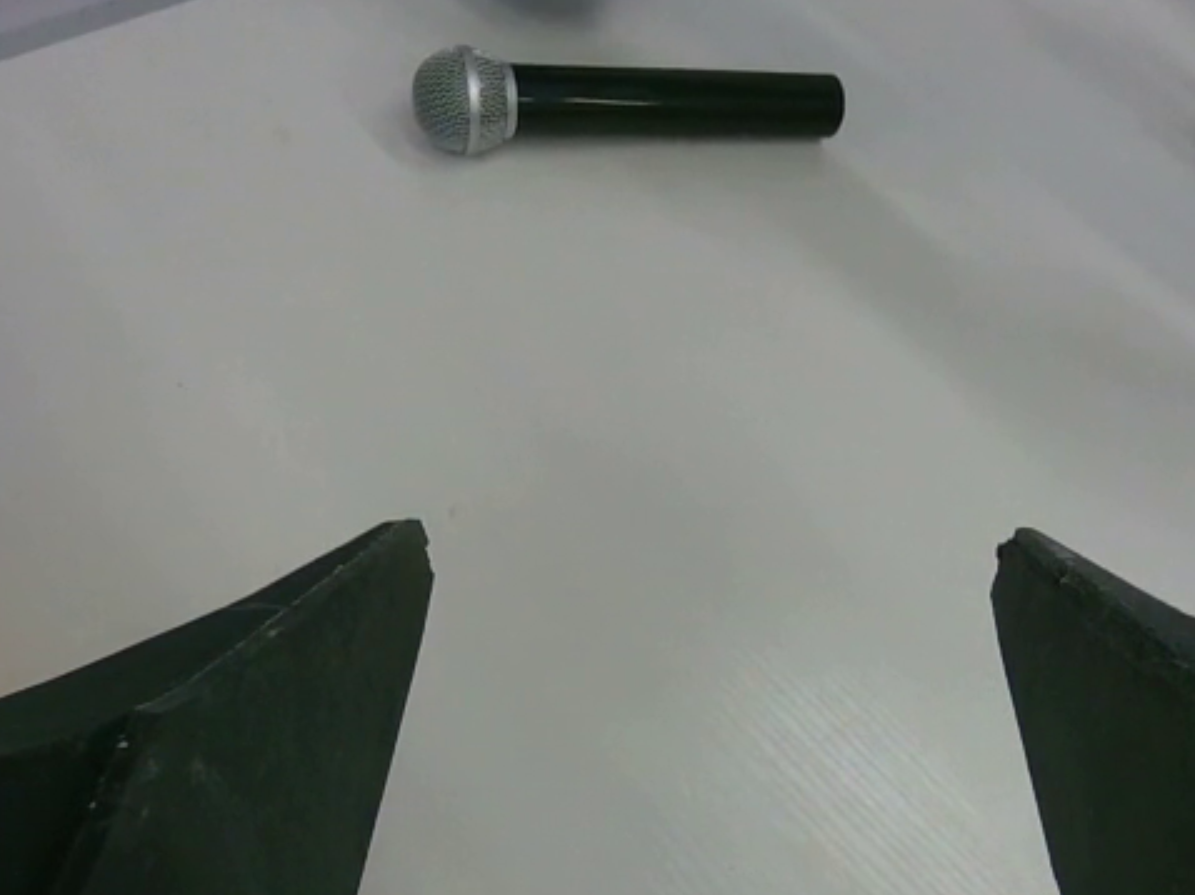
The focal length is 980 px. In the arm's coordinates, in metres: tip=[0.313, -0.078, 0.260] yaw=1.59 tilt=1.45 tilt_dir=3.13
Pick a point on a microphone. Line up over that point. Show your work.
Microphone: at (476, 101)
Spot straight below the gripper: (576, 843)
Error right in the picture ~ -0.075 m
Error up in the picture ~ 0.316 m
Picture right, in the arm's axes = (cos(yaw), sin(yaw)) = (cos(1.59), sin(1.59)) = (-0.019, 1.000)
Picture up, in the arm's axes = (-sin(yaw), cos(yaw)) = (-1.000, -0.019)
Move = error right * picture right + error up * picture up = -0.075 * (-0.019, 1.000) + 0.316 * (-1.000, -0.019) = (-0.315, -0.081) m
Target = tip + move = (0.313, -0.078) + (-0.315, -0.081) = (-0.002, -0.159) m
Length of the move = sqrt((-0.315)**2 + (-0.081)**2) = 0.325 m
Already lined up (within 0.02 m)? 0.325 >= 0.02, so no
